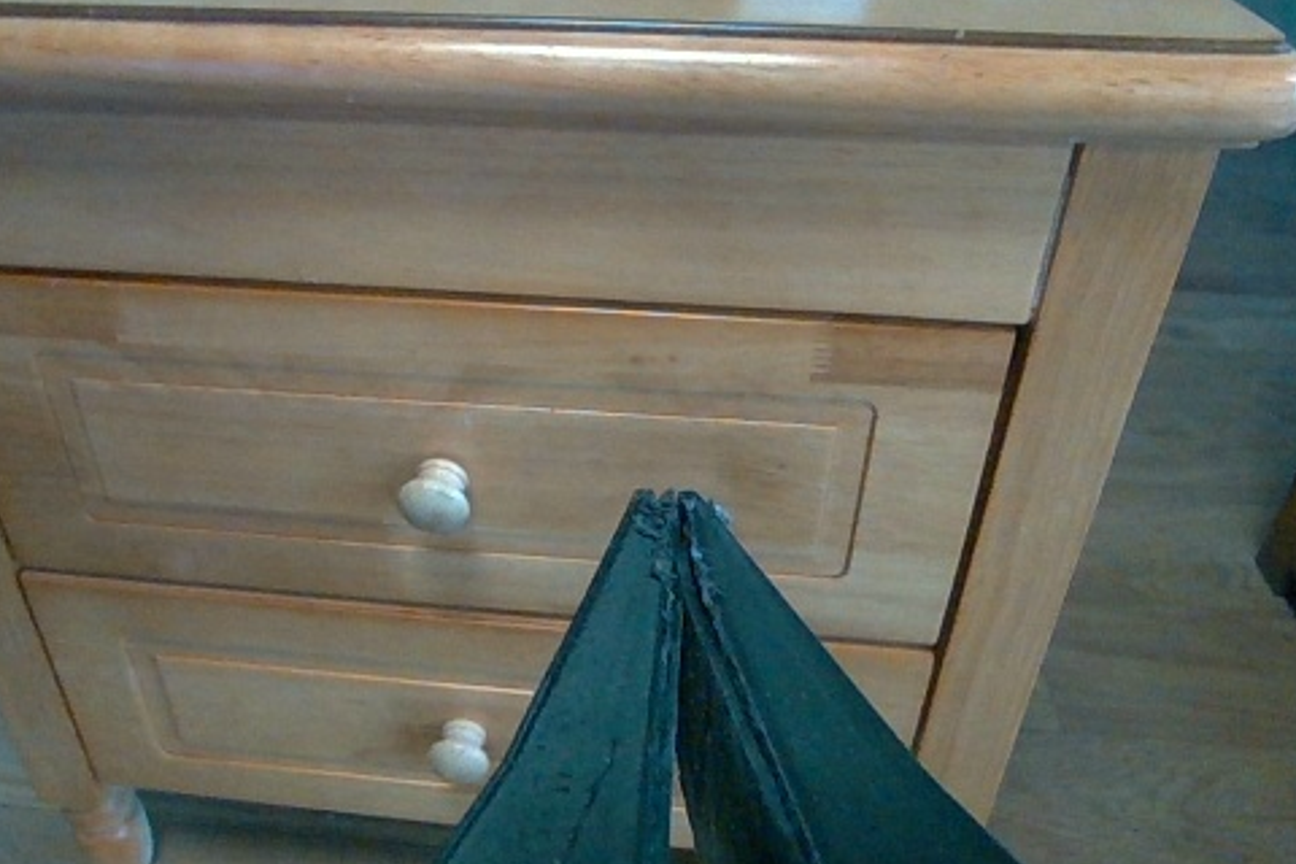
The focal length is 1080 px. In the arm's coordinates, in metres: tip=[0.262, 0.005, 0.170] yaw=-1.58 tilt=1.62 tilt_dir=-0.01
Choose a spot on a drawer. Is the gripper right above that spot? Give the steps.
Drawer: at (457, 441)
Spot straight below the gripper: below the picture
Gap right in the picture ≈ -0.047 m
Gap up in the picture ≈ 0.229 m
Picture right, in the arm's axes = (cos(yaw), sin(yaw)) = (cos(-1.58), sin(-1.58)) = (-0.009, -1.000)
Picture up, in the arm's axes = (-sin(yaw), cos(yaw)) = (1.000, -0.009)
Move = gap right · picture right + gap up · picture up = -0.047 · (-0.009, -1.000) + 0.229 · (1.000, -0.009) = (0.229, 0.045) m
Target = tip + move = (0.262, 0.005) + (0.229, 0.045) = (0.491, 0.050) m
Length of the move = √(0.229² + 0.045²) = 0.233 m
Lined up (within 0.02 m)? 0.233 ≥ 0.02, so no
